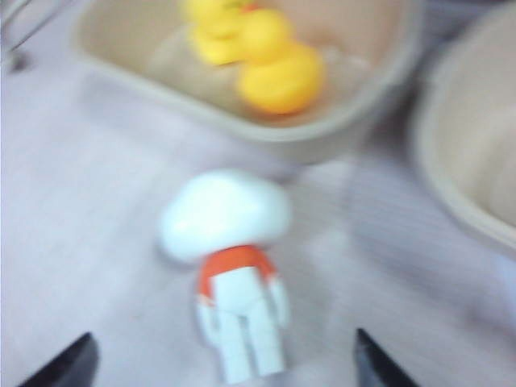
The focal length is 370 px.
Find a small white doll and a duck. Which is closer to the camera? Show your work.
Small white doll: at (230, 213), depth ≈ 15.0 cm
Duck: at (280, 80), depth ≈ 19.1 cm
Comparison: 15.0 < 19.1
Closer to the camera: small white doll
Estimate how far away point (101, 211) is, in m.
0.209
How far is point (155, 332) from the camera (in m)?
0.168
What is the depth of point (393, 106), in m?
0.198
